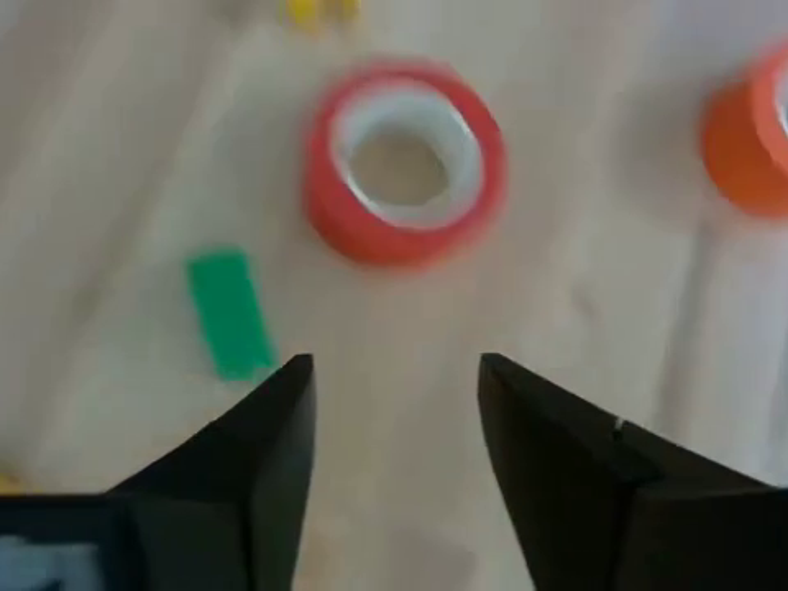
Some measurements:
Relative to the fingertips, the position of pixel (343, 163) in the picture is higher.
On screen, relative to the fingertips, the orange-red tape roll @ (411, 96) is higher.
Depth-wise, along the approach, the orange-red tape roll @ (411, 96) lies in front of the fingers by 7.9 cm.
